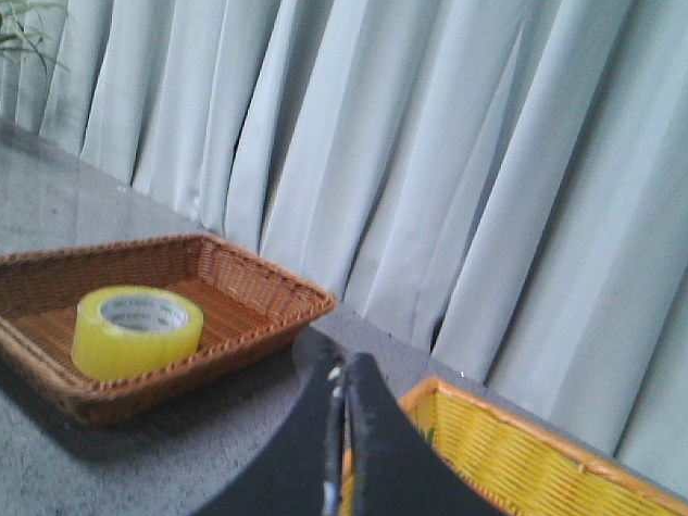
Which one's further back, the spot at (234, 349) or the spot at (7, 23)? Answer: Of the spot at (234, 349) and the spot at (7, 23), the camera is farther from the spot at (7, 23).
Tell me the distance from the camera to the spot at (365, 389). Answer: Along the camera's viewing axis, the spot at (365, 389) is 9.4cm out.
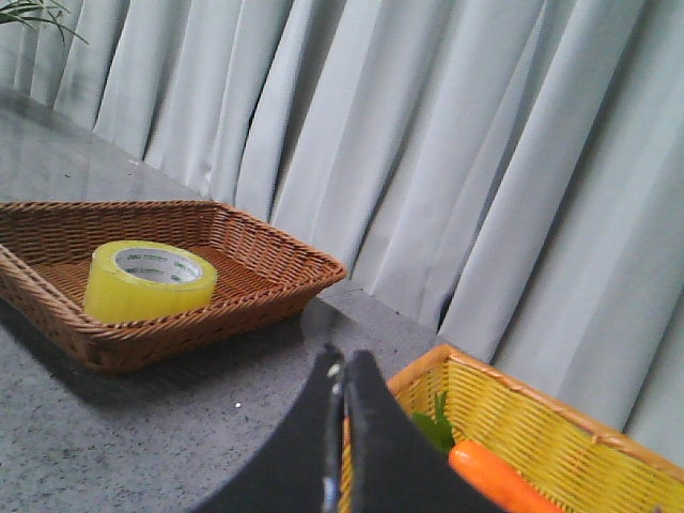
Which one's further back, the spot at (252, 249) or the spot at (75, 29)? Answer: Of the spot at (252, 249) and the spot at (75, 29), the camera is farther from the spot at (75, 29).
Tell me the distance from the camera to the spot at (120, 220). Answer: Along the camera's viewing axis, the spot at (120, 220) is 59.7cm out.
